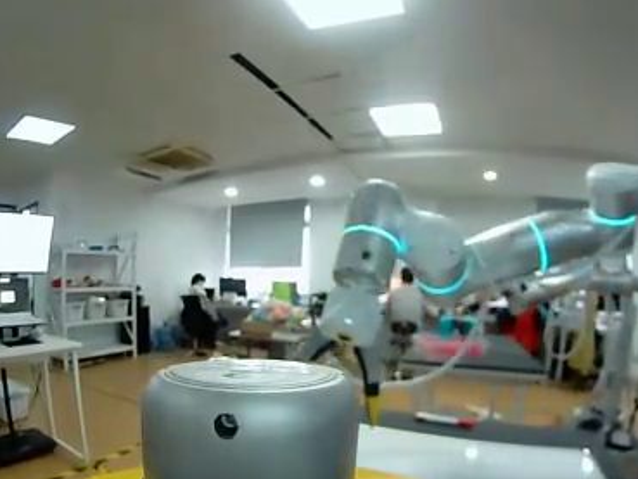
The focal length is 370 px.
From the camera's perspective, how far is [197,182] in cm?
491.4

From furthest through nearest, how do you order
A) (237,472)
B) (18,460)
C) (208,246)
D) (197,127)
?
1. (208,246)
2. (197,127)
3. (18,460)
4. (237,472)

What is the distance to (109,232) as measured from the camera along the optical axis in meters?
4.50

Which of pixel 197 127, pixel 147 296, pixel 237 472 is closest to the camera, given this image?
pixel 237 472

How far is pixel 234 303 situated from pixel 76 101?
3.50m

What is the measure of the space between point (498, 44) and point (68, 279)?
16.569 ft

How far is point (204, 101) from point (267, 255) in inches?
115.56

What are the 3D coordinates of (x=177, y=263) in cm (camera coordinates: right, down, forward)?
(-218.2, 33.5, 537.7)

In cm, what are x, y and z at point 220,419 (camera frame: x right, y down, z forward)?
(-1.9, 3.5, 6.3)

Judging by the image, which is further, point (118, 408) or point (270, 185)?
point (270, 185)

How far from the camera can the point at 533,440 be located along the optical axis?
611mm

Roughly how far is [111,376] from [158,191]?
9.474 feet

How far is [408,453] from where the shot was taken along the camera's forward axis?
1.912 ft

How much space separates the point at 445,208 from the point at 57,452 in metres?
4.99

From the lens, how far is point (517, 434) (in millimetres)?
651

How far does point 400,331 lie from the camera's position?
425.9cm

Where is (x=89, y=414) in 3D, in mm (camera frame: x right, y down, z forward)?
(-1771, 1309, 2192)

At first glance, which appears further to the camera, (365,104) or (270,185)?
(270,185)

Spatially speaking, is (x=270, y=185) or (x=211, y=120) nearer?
(x=211, y=120)

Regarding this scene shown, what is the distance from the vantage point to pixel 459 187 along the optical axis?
4843 mm

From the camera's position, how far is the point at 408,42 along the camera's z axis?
216.9 centimetres

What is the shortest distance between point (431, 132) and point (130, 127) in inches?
116.26

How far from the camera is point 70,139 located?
314.5cm
